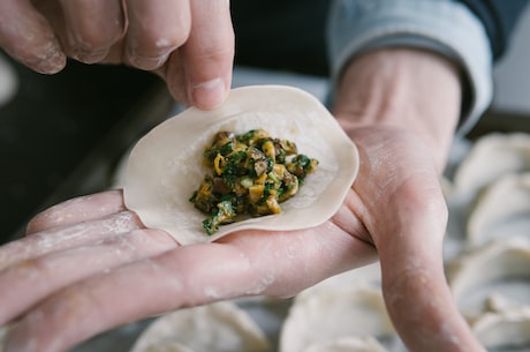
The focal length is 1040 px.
### the depth at the dumpling wrapper @ (239, 113)?
approx. 41.8 centimeters

### Longest side of the dumpling wrapper @ (239, 113) — how long?
approx. 9.2 centimeters

